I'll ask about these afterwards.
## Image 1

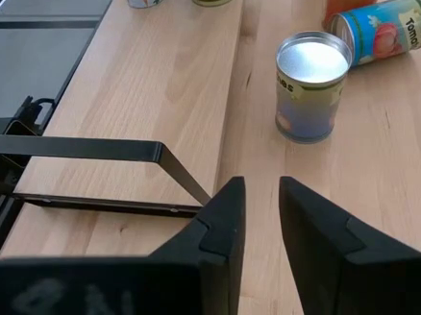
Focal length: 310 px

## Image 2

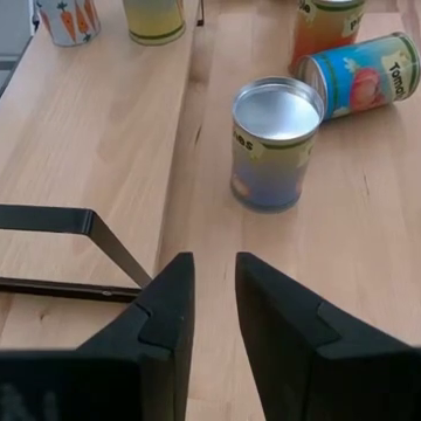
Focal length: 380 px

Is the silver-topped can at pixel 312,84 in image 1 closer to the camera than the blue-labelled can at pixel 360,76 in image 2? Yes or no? Yes
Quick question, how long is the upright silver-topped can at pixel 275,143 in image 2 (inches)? 4.4 inches
